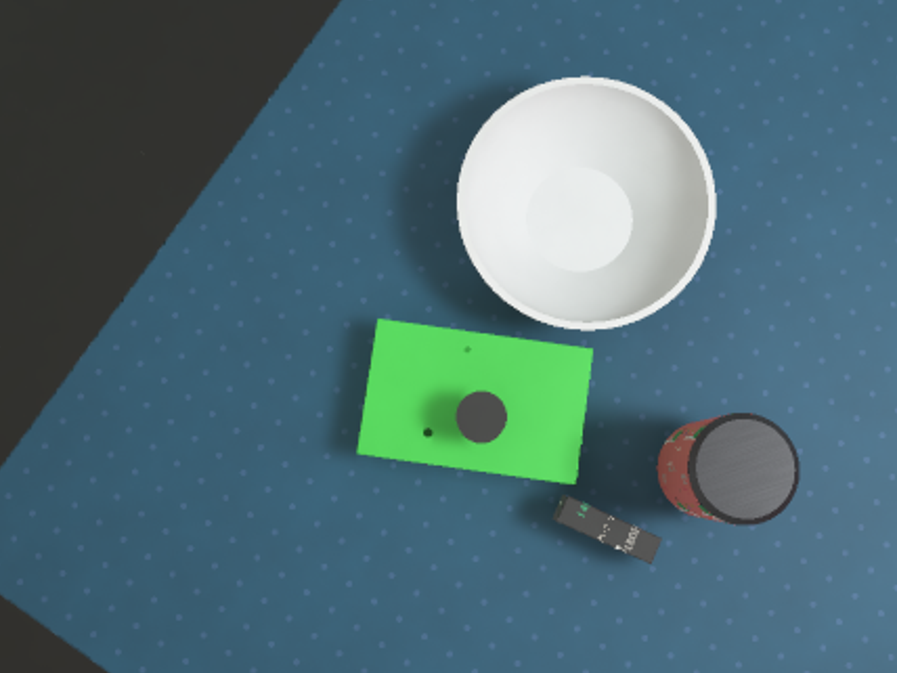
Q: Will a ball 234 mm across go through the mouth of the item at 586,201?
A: nope
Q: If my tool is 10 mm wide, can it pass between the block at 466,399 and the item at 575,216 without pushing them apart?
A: yep
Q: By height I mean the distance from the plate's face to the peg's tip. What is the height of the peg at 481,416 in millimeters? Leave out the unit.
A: 33
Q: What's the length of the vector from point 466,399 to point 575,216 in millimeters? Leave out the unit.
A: 162
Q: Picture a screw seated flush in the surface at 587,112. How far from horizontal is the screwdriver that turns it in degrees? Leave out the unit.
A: 38
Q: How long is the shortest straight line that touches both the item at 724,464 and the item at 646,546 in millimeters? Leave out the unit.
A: 25
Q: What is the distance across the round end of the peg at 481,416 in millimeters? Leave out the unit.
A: 33
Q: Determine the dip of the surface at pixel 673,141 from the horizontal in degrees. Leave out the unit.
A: 61
